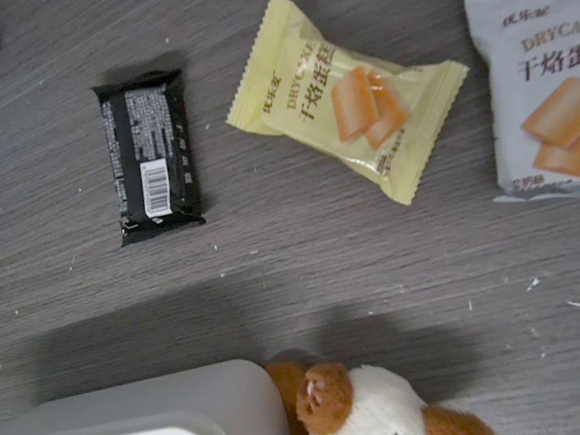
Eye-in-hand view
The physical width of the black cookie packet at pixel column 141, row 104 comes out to 1.7 in.
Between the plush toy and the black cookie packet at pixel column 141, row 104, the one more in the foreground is the plush toy.
